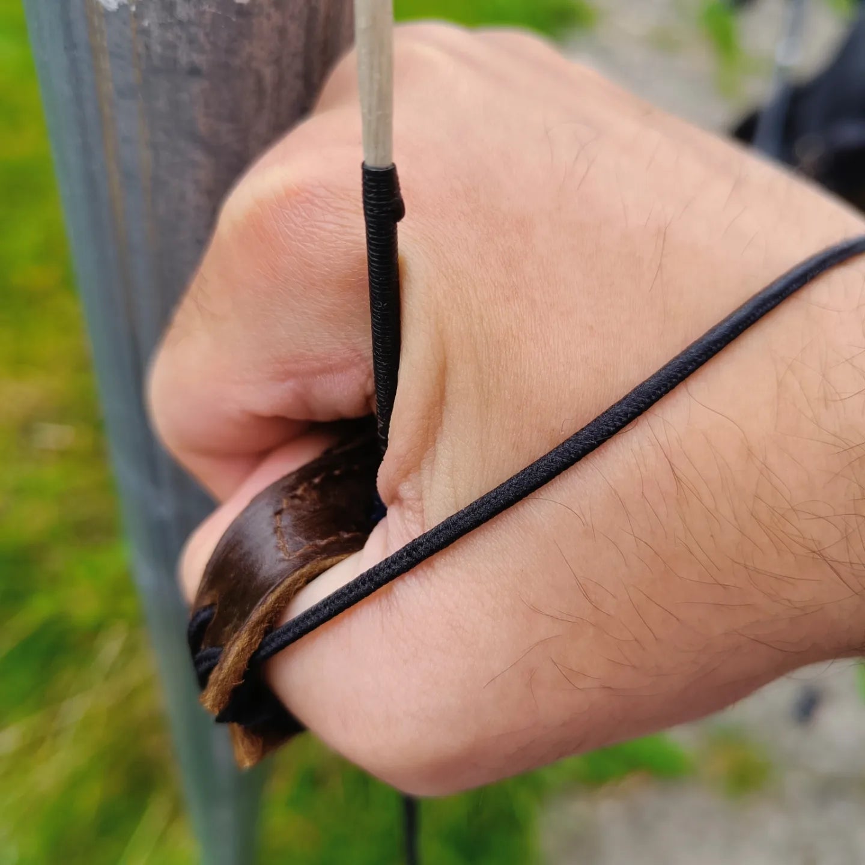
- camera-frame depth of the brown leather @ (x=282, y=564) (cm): 21.0
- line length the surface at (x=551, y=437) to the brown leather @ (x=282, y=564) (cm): 5.0
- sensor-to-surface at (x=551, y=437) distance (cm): 19.7
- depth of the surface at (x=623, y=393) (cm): 19.8
